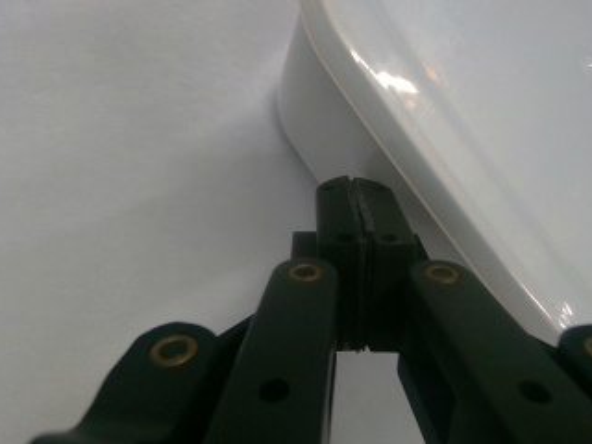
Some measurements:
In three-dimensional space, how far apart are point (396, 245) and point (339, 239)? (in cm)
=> 1.3 centimetres
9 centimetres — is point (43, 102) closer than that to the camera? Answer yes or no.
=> No
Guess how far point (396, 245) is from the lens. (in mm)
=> 81 millimetres
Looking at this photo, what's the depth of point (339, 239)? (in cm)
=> 8.7 centimetres
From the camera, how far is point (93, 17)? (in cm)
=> 15.7 centimetres
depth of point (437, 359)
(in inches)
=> 2.5 inches
